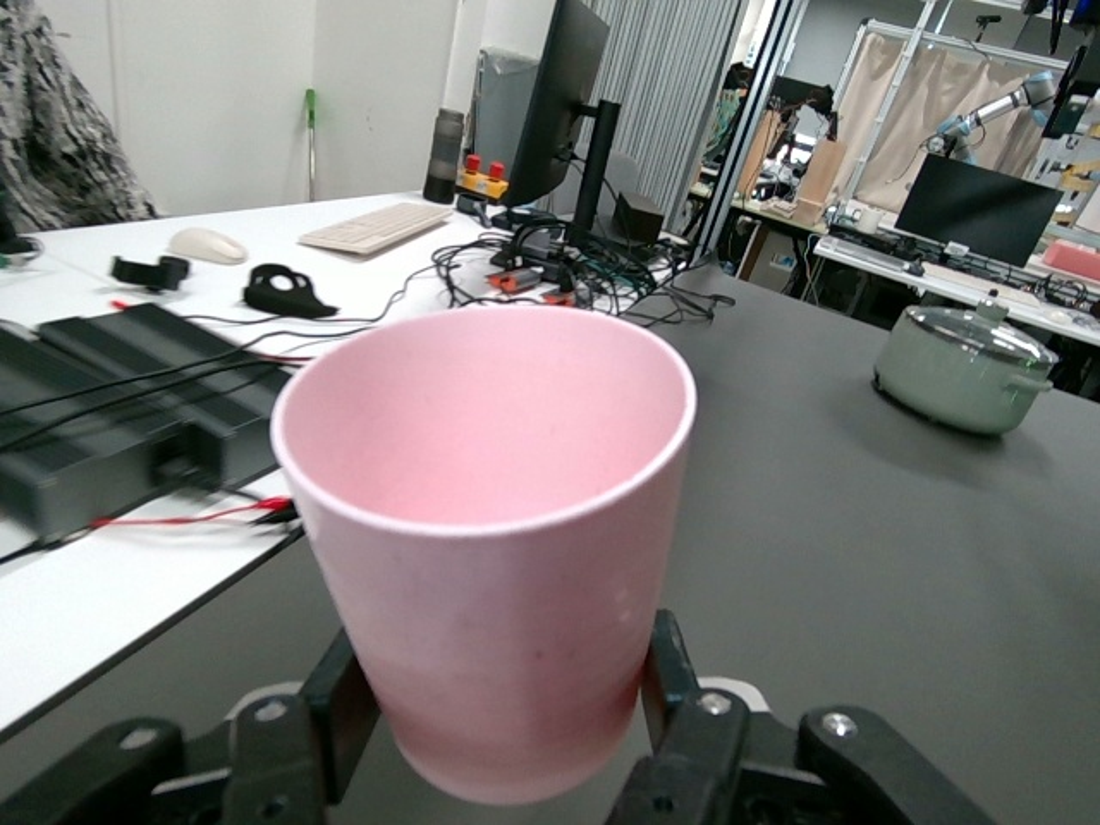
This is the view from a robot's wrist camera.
From the image, the width of the monitor at x=994, y=213 is estimated at 12in.
The depth at the pot at x=959, y=368 is 40in.
The distance between the camera and the cup at x=483, y=459 comes out to 6in.
Measured point to point, the pot at x=959, y=368 and the monitor at x=994, y=213 are 80in apart.
